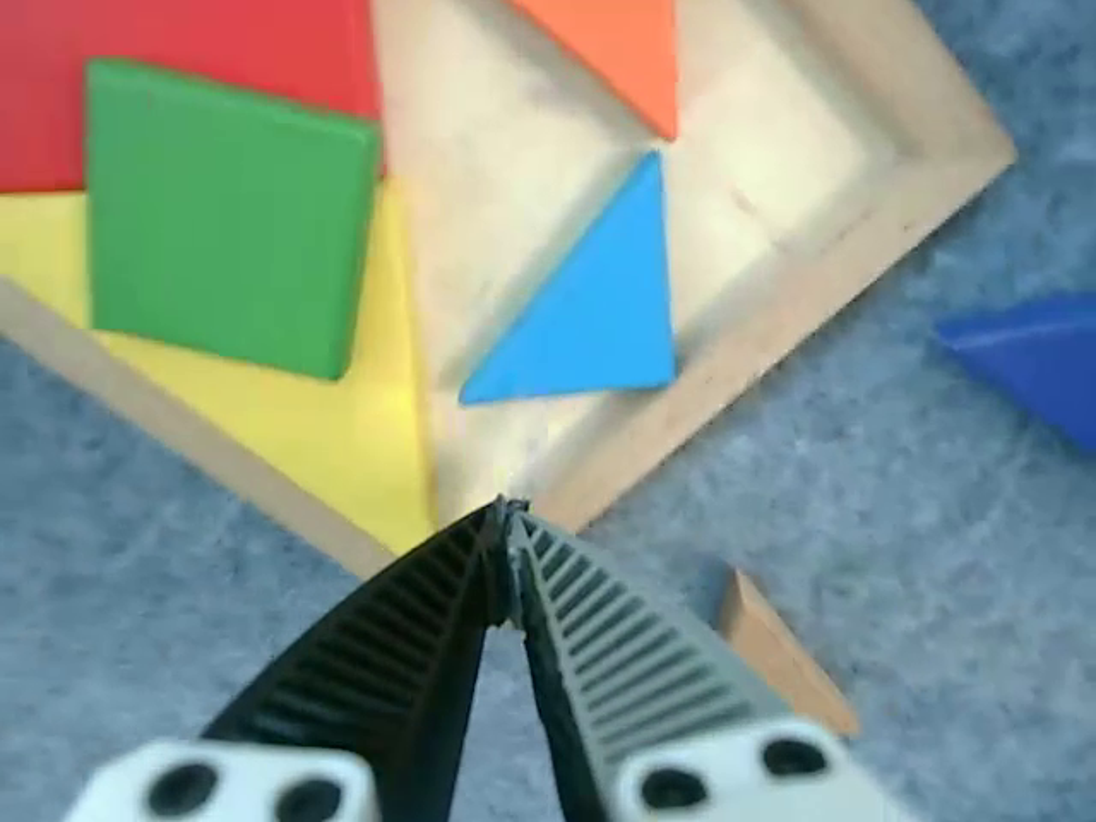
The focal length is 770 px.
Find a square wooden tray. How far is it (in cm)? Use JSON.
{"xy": [771, 310], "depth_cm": 11.4}
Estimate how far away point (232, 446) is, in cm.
12.4
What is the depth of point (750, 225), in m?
0.12
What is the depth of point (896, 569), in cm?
14.5
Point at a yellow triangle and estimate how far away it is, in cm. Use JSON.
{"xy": [343, 439], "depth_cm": 12.2}
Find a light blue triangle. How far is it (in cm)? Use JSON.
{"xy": [591, 310], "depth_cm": 11.4}
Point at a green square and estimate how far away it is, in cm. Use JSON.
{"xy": [232, 214], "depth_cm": 9.9}
